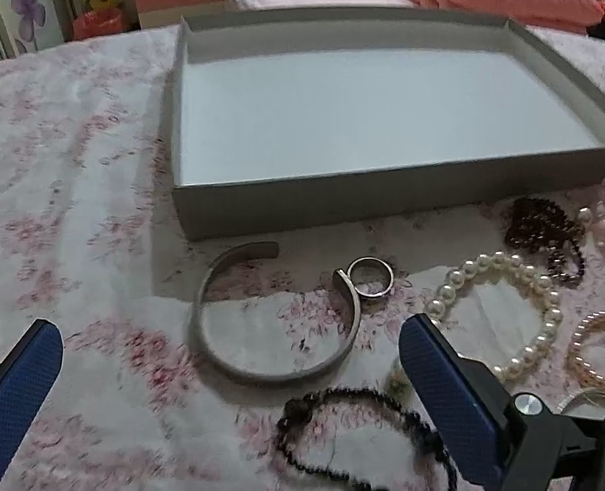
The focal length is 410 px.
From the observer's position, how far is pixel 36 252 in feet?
0.567

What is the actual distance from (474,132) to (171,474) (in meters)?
0.255

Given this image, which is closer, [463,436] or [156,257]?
[463,436]

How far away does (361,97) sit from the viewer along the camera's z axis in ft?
0.868

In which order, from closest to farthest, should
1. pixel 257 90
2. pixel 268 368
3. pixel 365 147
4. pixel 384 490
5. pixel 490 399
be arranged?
pixel 490 399, pixel 384 490, pixel 268 368, pixel 365 147, pixel 257 90

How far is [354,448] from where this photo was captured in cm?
13.2

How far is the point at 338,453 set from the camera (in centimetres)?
13.1

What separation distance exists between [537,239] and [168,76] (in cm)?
27.6

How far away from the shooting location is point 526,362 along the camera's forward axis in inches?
5.87

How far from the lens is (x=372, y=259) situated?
17.9 cm

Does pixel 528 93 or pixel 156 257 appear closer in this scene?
pixel 156 257

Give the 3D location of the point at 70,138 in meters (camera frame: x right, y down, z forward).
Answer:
(-0.152, -0.069, 0.230)

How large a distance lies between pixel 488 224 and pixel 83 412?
0.207 meters

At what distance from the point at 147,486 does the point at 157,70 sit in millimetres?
289

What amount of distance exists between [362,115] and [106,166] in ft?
0.534

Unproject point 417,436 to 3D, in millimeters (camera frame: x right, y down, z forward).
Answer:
(45, 71, 135)

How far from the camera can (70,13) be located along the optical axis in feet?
5.355

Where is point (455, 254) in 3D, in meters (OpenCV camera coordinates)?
(0.075, 0.005, 0.187)

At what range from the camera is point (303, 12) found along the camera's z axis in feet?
0.973

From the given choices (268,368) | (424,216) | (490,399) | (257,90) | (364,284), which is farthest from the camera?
(257,90)

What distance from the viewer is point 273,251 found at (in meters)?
0.180

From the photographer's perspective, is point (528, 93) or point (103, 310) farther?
point (528, 93)

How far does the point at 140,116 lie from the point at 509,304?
24.5cm
